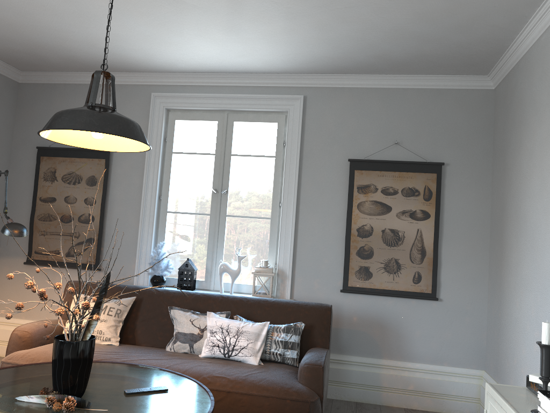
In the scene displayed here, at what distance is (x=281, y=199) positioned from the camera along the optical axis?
14.0 feet

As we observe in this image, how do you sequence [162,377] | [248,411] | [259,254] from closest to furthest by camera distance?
1. [162,377]
2. [248,411]
3. [259,254]

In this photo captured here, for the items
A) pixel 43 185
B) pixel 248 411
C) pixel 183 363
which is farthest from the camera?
pixel 43 185

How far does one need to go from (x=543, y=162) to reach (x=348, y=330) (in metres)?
2.01

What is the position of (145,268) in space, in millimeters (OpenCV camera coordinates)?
(-1183, 589, 4342)

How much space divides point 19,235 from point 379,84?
301 cm

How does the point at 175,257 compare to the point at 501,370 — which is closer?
the point at 501,370

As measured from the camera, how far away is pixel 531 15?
2903mm

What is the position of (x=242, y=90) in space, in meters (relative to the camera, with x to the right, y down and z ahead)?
(-0.30, -1.03, 4.35)

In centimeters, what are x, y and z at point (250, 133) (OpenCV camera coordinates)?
(-23, -64, 435)

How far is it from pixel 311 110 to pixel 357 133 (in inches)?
18.2

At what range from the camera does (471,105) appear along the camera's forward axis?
3997mm

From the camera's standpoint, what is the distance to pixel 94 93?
219 cm

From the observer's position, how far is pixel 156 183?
4.40 metres

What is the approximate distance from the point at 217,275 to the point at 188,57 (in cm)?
190

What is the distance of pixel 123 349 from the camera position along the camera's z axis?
10.9ft

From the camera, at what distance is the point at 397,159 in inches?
160

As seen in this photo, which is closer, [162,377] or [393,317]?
[162,377]

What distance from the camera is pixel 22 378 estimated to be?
2.38 metres

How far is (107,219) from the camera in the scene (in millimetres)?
4464

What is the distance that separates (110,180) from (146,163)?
1.34 feet

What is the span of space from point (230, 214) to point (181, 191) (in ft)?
1.72

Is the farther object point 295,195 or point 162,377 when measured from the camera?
point 295,195
